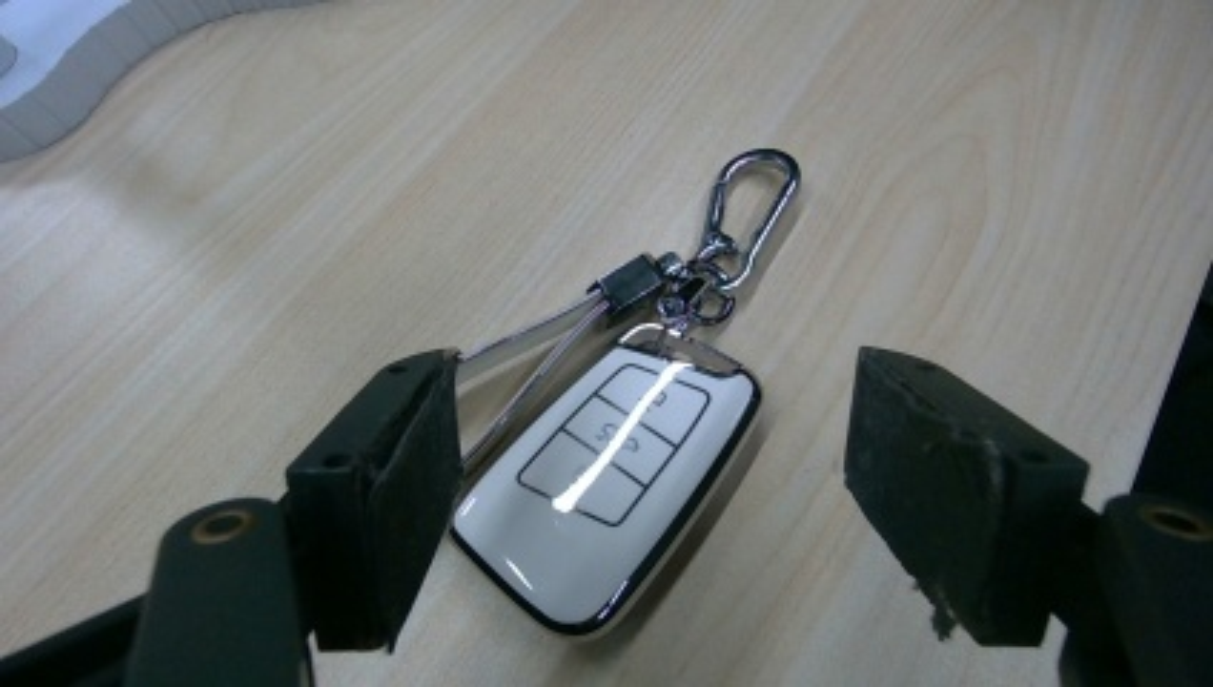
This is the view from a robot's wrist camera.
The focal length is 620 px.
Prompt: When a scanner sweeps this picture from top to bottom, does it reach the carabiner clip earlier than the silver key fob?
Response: yes

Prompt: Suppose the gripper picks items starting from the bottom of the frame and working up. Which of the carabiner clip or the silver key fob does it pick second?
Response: the carabiner clip

